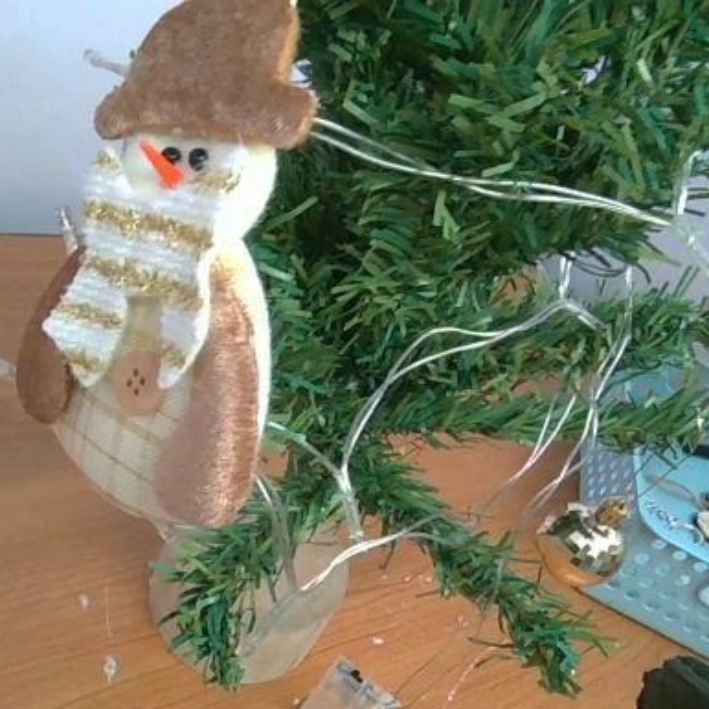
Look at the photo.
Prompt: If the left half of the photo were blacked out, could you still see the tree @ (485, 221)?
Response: Yes.

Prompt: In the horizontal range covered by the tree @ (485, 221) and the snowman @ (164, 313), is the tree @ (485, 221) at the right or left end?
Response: Right.

